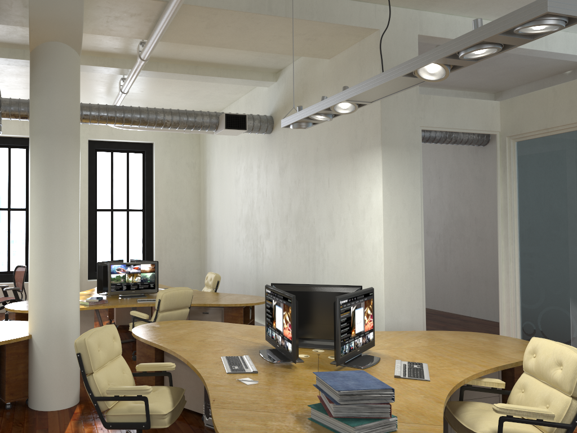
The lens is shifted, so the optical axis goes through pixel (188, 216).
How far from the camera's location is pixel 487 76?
8.68 m

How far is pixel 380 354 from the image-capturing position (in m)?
4.20

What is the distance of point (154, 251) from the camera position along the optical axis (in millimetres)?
12099

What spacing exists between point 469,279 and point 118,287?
7332 mm

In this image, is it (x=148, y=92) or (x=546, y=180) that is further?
(x=148, y=92)

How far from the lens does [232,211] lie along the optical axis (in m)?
10.3

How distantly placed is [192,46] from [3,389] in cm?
509

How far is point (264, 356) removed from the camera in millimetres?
4086

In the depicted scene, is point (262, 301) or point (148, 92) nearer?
point (262, 301)

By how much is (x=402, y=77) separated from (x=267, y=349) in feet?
8.07

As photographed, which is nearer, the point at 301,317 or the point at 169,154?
the point at 301,317

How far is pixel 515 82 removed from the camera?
9.03 metres

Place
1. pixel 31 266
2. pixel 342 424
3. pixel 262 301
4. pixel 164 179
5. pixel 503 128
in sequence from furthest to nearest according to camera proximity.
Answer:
pixel 164 179, pixel 262 301, pixel 503 128, pixel 31 266, pixel 342 424

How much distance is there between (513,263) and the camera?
20.3ft

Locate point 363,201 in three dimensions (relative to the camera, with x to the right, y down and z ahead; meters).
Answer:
(2.15, -0.18, 6.14)

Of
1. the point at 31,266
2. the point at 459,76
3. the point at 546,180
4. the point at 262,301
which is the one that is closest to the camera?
the point at 31,266

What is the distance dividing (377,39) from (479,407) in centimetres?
418

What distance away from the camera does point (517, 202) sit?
20.3 feet

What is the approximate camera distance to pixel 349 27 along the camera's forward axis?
580 cm

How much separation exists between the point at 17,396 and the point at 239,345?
233 cm

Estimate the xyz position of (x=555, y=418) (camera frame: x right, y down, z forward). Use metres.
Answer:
(2.28, 1.25, 3.10)

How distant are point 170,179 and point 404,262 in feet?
23.6

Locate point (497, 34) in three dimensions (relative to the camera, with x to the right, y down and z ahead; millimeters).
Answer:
(1749, -1030, 2832)
